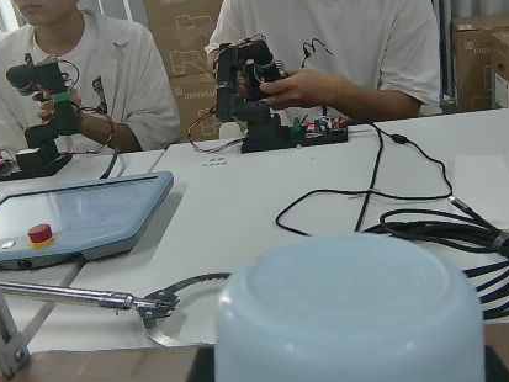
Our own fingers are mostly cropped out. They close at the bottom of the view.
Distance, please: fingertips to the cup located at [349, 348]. Distance from the claw tips to the cup located at [349, 348] is estimated at 2.4in.
